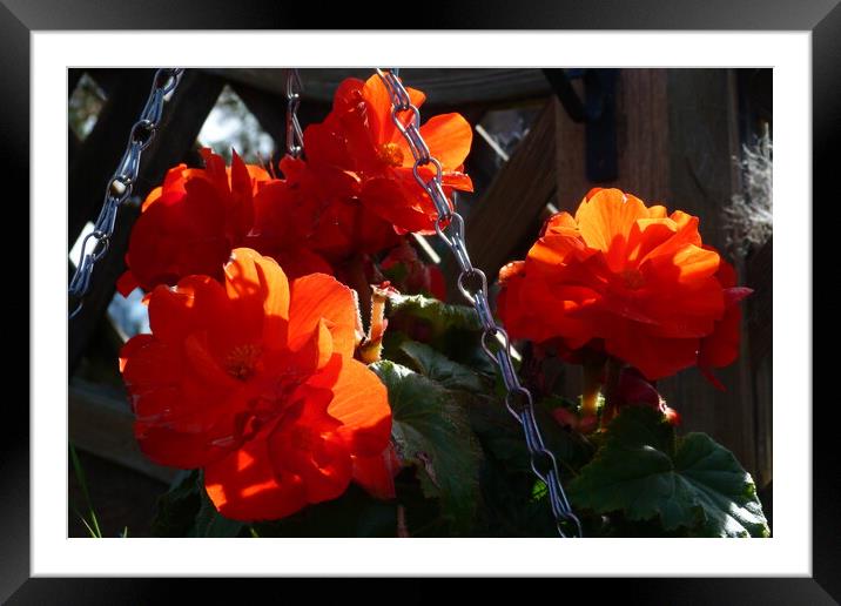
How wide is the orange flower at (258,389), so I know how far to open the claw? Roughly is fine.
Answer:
4 inches
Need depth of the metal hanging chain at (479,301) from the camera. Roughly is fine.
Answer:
22 inches
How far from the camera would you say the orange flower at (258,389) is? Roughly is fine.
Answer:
21 inches
